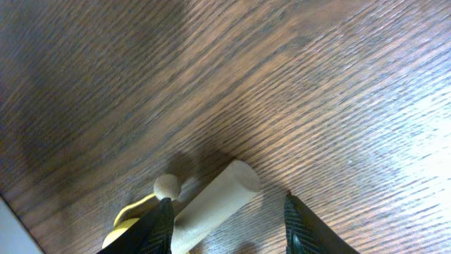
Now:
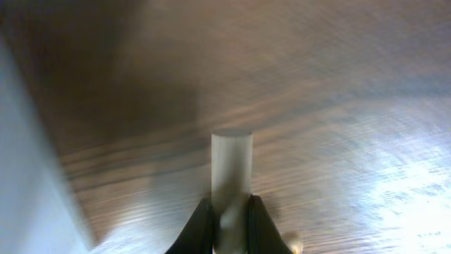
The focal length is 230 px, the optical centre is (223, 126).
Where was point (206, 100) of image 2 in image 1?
[125, 78]
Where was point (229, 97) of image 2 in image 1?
[148, 66]
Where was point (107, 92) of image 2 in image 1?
[25, 104]
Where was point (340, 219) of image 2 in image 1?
[338, 188]
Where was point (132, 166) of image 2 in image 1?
[76, 182]
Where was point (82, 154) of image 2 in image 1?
[26, 183]
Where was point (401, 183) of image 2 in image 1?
[409, 112]
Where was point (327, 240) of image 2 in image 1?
[329, 220]
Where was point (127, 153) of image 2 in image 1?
[67, 168]
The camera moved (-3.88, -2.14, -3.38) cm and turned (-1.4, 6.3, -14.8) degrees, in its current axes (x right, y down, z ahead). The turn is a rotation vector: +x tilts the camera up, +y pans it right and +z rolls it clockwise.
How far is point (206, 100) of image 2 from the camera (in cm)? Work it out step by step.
In image 1: (125, 78)
Lens distortion: small
With the camera's turn undone = (125, 78) rotated by (1.4, -6.3, 14.8) degrees = (111, 41)
Disparity in x = 111 - 206 = -95 px
Pixels from centre = 111 - 223 = -112 px
Depth = (focal length * move right - pixels from centre * move ahead) / disparity = (230 * (-3.88) - (-112) * (-3.38)) / (-95) = (-892.4 - 378.56) / (-95) = -1270.96 / (-95) = 13.4 cm
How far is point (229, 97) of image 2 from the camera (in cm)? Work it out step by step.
In image 1: (148, 66)
Lens distortion: small
With the camera's turn undone = (148, 66) rotated by (1.4, -6.3, 14.8) degrees = (138, 36)
Disparity in x = 138 - 229 = -91 px
Pixels from centre = 138 - 223 = -85 px
Depth = (focal length * move right - pixels from centre * move ahead) / disparity = (230 * (-3.88) - (-85) * (-3.38)) / (-91) = (-892.4 - 287.3) / (-91) = -1179.7 / (-91) = 13.0 cm
